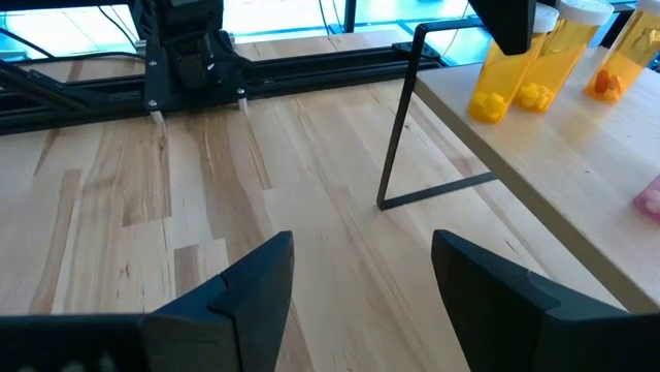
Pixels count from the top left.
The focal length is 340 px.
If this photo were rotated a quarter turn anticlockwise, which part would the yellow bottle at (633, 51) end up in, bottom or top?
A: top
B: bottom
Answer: A
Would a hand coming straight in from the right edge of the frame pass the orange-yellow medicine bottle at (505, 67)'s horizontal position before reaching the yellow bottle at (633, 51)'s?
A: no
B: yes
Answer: A
